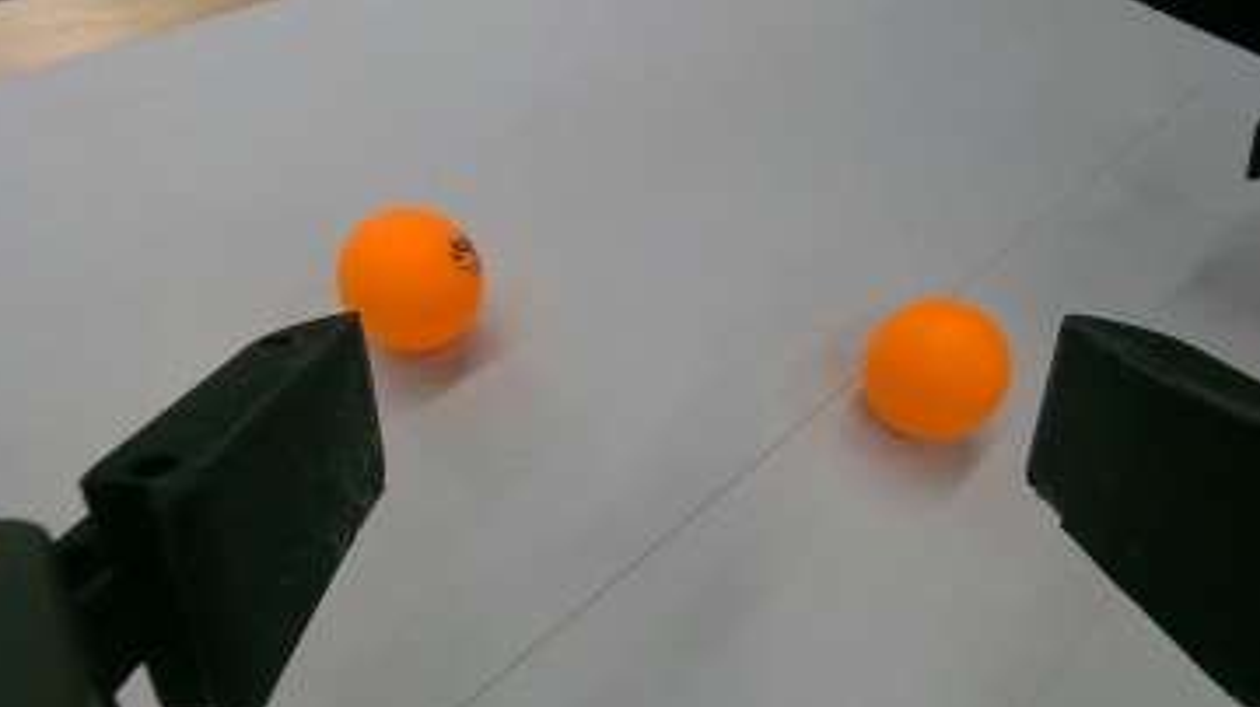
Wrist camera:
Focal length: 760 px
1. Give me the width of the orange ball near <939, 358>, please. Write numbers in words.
four centimetres
